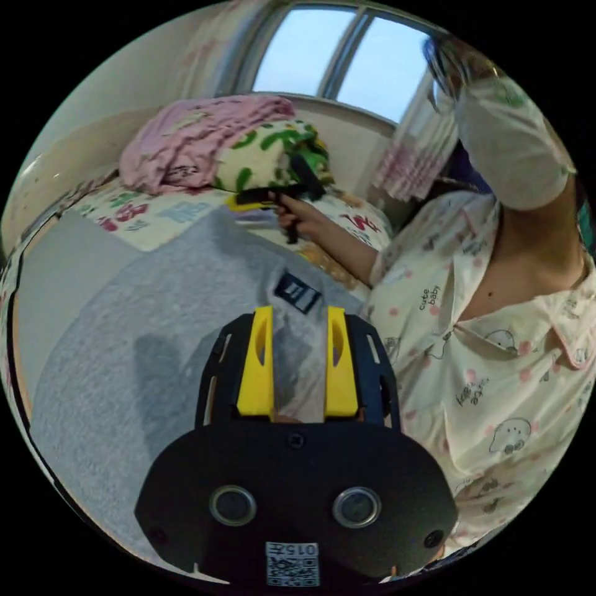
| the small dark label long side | 0.086 m. |
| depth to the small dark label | 0.366 m. |
